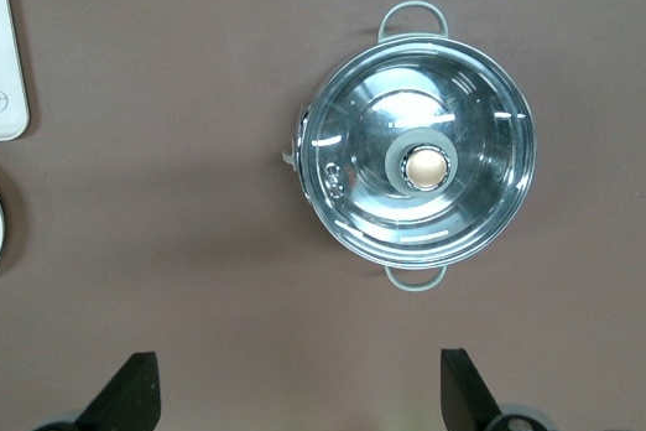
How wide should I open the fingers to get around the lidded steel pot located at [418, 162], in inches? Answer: Around 9.6 inches, I'd say.
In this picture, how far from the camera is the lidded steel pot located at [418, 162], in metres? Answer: About 0.447 metres from the camera.
